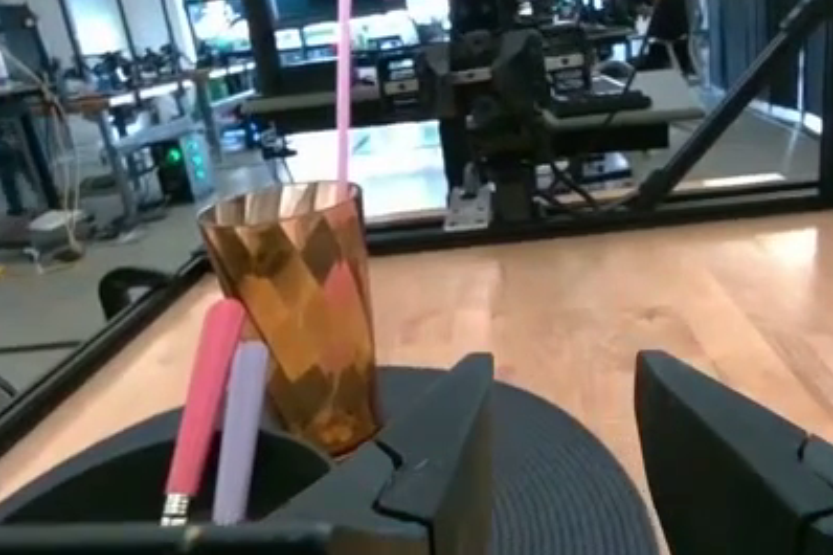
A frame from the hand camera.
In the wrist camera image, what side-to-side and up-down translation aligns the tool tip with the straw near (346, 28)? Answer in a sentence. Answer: For the TCP to aim directly at the straw near (346, 28), the required in-plane correction is 9.5 centimeters to the left and 4.6 centimeters up.
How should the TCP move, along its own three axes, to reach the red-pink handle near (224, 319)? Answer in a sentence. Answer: In the gripper frame, the offset from the fingertips to the red-pink handle near (224, 319) is 14.6 centimeters to the left, 8.9 centimeters down and 20.8 centimeters forward.
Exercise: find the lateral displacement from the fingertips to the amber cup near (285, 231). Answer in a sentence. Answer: The lateral shift required before the jaws line up with the amber cup near (285, 231) is 11.9 centimeters to the left.
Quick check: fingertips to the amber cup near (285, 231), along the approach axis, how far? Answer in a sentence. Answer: The remaining forward travel before the fingers are even with the amber cup near (285, 231) is 23.1 centimeters.
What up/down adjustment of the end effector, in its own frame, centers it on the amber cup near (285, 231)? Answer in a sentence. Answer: In the gripper frame, the vertical correction needed to align with the amber cup near (285, 231) is 5.0 centimeters down.
